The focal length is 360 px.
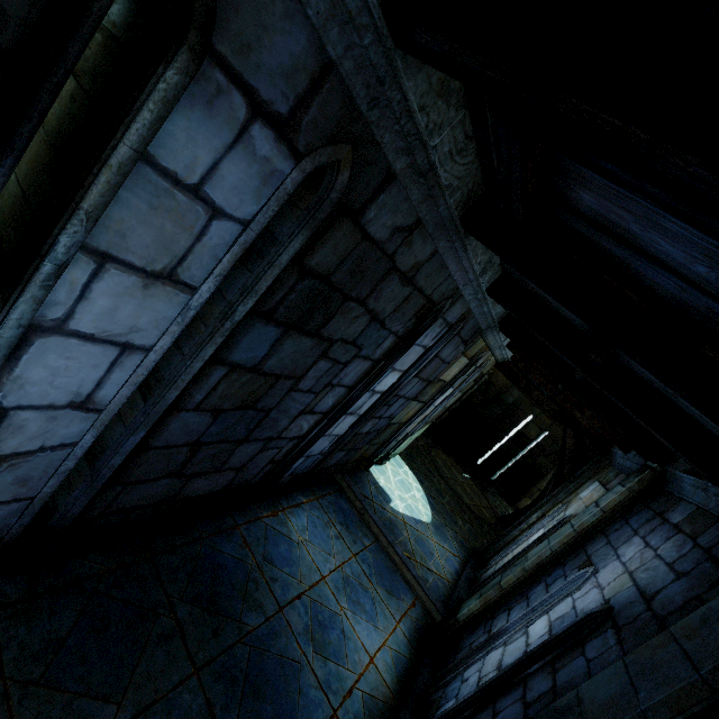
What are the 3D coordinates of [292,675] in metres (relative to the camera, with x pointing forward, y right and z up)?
(3.54, -0.66, -3.11)

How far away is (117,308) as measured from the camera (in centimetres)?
179

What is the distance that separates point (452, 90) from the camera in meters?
1.91

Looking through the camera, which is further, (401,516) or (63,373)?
(401,516)

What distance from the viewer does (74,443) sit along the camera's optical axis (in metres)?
2.25

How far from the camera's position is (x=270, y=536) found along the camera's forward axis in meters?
4.67

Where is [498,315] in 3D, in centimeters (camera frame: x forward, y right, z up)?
(556, 215, 69)

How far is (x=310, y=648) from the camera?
3895 millimetres

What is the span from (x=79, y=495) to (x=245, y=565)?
210 cm

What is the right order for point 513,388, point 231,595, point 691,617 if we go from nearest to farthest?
point 691,617, point 231,595, point 513,388

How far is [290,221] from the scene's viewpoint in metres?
2.13

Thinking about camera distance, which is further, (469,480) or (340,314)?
(469,480)

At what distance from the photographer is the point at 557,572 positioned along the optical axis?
4746 mm

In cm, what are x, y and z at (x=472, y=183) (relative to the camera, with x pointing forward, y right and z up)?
(263, 83, 129)

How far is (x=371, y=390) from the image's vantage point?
4.93 meters

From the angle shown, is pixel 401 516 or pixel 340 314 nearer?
pixel 340 314

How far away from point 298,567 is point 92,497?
9.06 ft

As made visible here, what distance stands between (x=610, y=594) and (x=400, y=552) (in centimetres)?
359

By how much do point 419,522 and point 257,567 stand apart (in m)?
4.90

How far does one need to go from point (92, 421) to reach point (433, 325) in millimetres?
3607

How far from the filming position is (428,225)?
2.91 m

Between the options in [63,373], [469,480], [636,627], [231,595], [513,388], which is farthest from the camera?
[513,388]

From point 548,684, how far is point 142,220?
433cm
